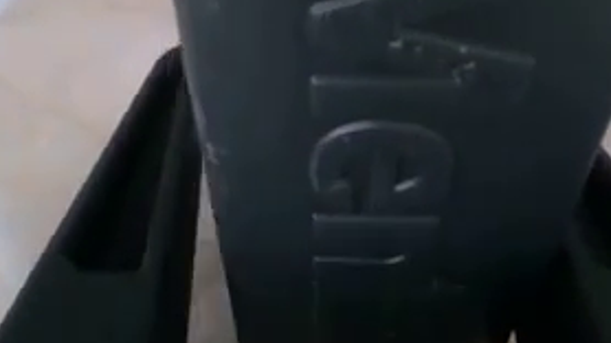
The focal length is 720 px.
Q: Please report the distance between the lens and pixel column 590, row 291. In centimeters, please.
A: Depth: 7.9 centimeters.
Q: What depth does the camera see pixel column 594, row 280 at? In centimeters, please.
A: About 8.0 centimeters from the camera.
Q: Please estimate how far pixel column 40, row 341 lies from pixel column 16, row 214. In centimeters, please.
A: Roughly 4.5 centimeters in a straight line.
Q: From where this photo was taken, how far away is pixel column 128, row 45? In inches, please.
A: Close to 5.3 inches.
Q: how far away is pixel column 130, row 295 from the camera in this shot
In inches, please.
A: Close to 3.0 inches.
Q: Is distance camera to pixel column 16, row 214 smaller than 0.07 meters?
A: No
